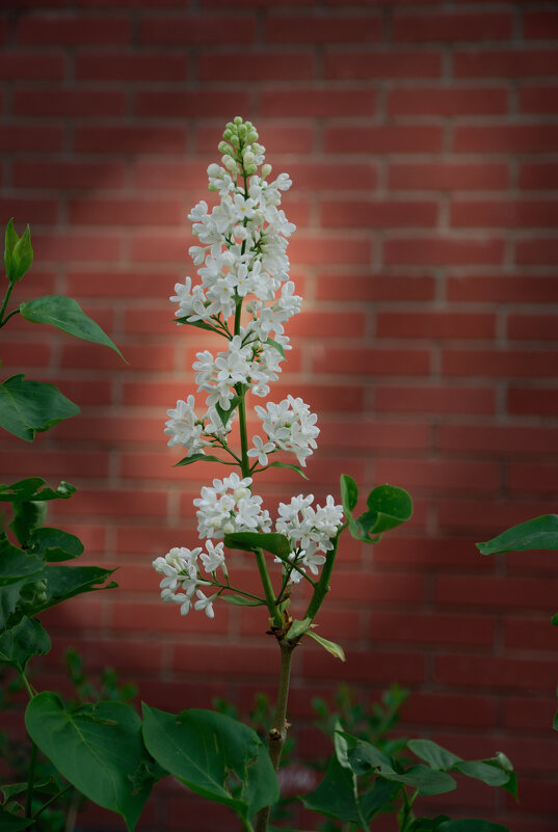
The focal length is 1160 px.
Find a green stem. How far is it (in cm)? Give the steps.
Pixel: (323, 580)
Opposite edges: (311, 620), (345, 522)
Apparent size = √((345 - 311)² + (620 - 522)²) = 104 px
Real size ≈ 5.8 cm
Depth = focal length × real size / apparent size = 1160 × 5.8 / 104 = 64.7 cm
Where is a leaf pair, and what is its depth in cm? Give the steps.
Pixel: (377, 511)
Opposite edges: (343, 506), (412, 513)
Apparent size = √((412 - 343)² + (513 - 506)²) = 69 px
Real size ≈ 3.8 cm
Depth = focal length × real size / apparent size = 1160 × 3.8 / 69 = 63.9 cm
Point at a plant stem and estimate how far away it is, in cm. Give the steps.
Pixel: (279, 722)
Opposite edges: (262, 830), (289, 641)
Apparent size = √((289 - 262)² + (830 - 641)²) = 191 px
Real size ≈ 10.9 cm
Depth = focal length × real size / apparent size = 1160 × 10.9 / 191 = 66.2 cm
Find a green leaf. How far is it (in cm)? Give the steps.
Pixel: (94, 750)
Opposite edges: (35, 696), (145, 800)
Apparent size = √((145 - 35)² + (800 - 696)²) = 151 px
Real size ≈ 8.0 cm
Depth = focal length × real size / apparent size = 1160 × 8.0 / 151 = 61.5 cm
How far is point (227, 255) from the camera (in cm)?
65.2
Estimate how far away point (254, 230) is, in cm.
67.1
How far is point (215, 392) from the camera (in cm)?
65.6
